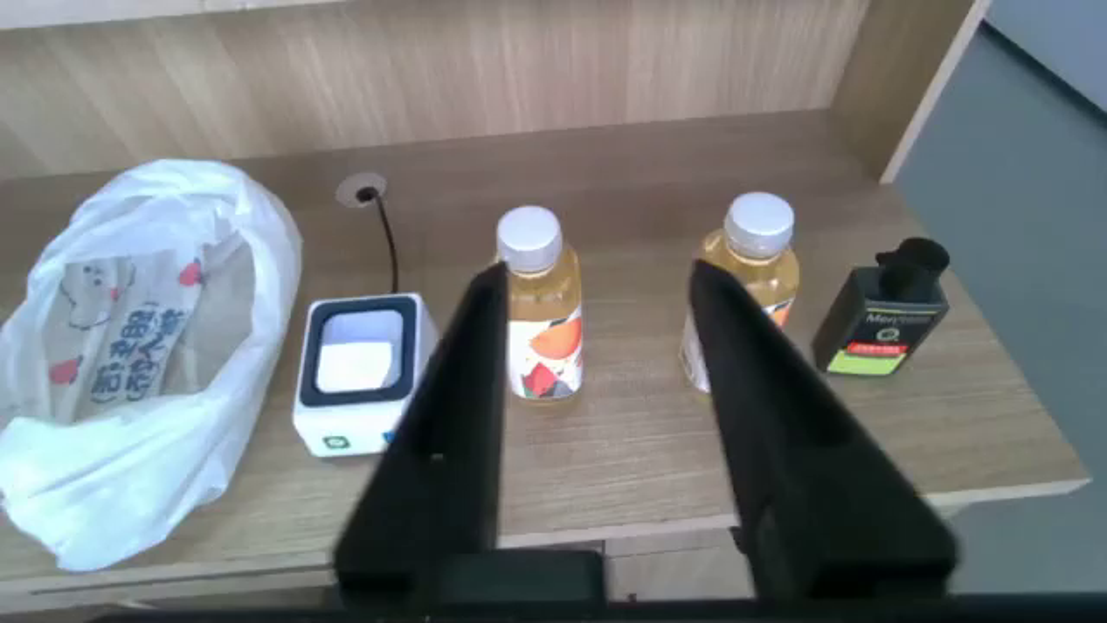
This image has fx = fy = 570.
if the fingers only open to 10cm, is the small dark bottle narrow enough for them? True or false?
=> true
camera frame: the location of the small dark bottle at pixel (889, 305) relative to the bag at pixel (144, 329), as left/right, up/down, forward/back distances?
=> right 62.0cm, up 2.1cm, back 11.1cm
